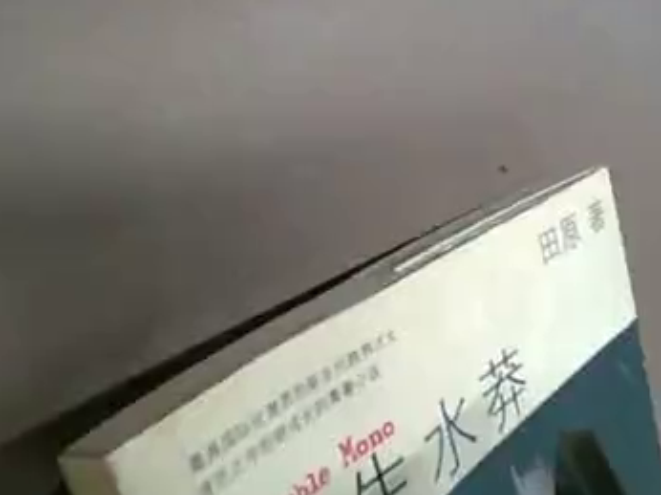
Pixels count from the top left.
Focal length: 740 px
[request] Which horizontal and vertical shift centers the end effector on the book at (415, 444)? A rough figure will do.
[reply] 1 cm to the right, 0 cm down.
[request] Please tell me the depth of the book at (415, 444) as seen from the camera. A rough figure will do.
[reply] 16 cm.
